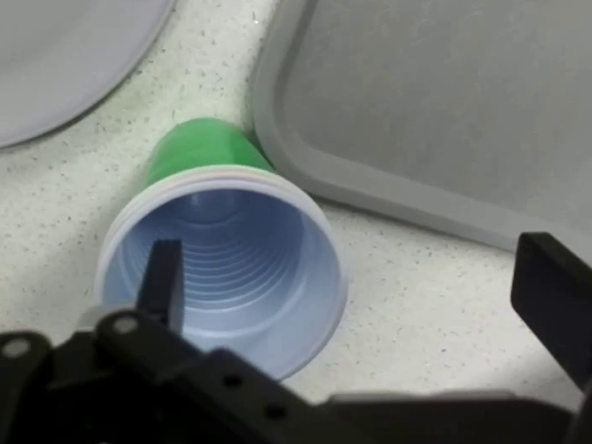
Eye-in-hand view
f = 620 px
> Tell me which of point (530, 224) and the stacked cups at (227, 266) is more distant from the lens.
point (530, 224)
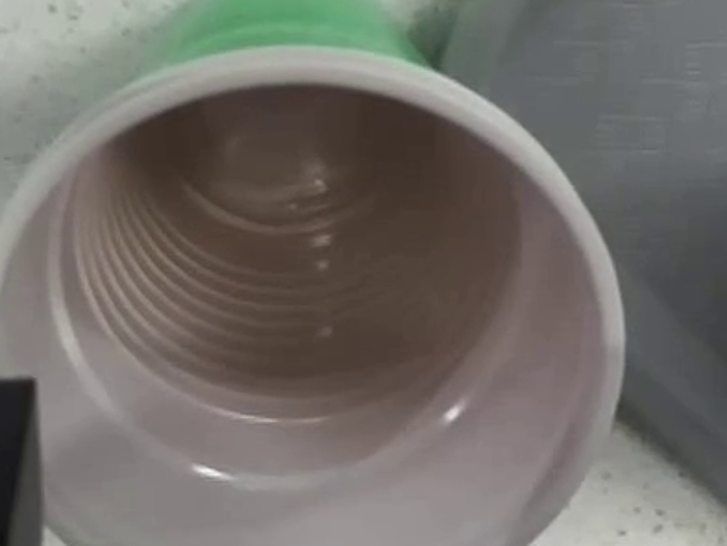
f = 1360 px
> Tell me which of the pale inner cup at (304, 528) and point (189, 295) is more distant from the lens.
point (189, 295)
